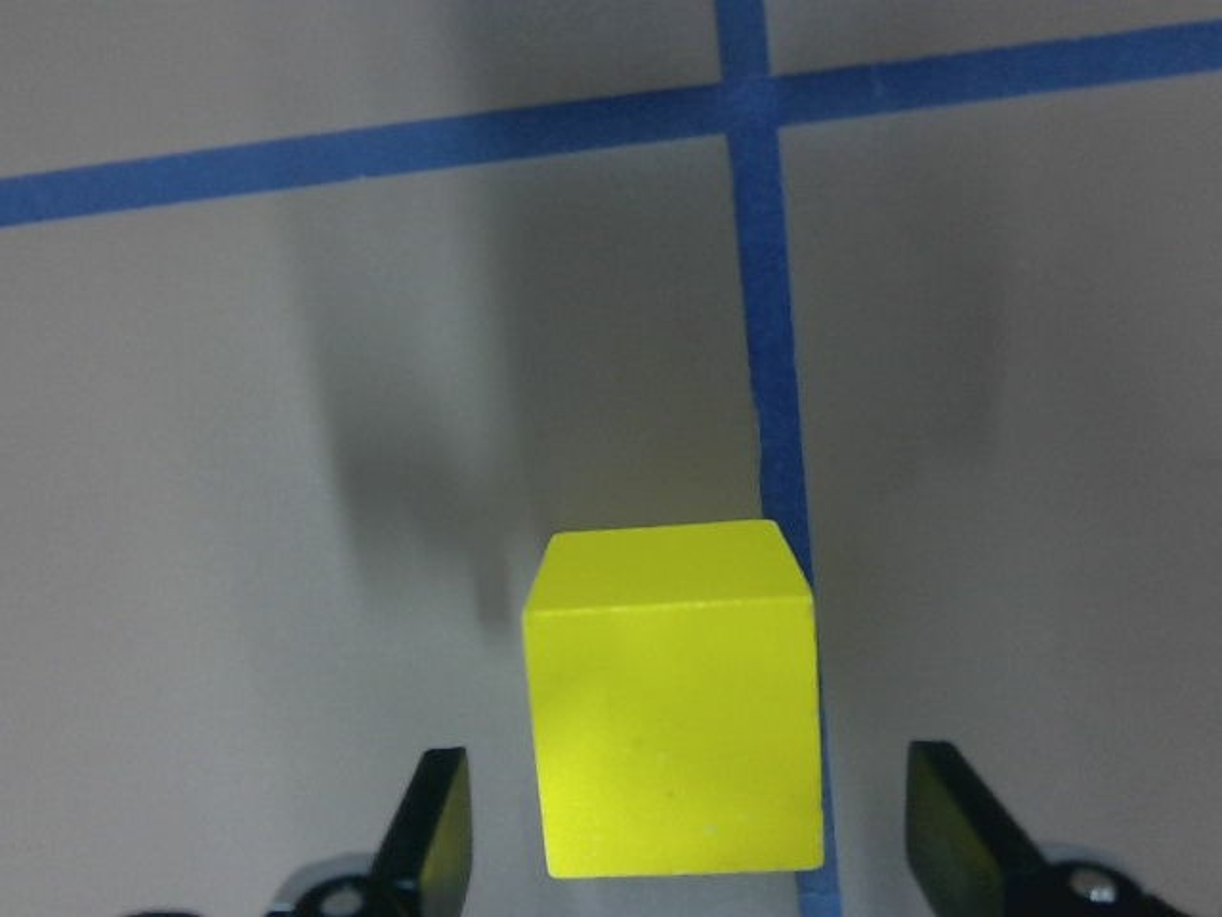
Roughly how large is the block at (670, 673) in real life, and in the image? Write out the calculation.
True size ≈ 6.7 cm
Opposite edges: (664, 528), (679, 871)
Size in the image = sqrt((679 - 664)^2 + (871 - 528)^2) = 343 px
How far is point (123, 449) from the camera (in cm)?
19.7
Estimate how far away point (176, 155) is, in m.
0.184
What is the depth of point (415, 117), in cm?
18.1
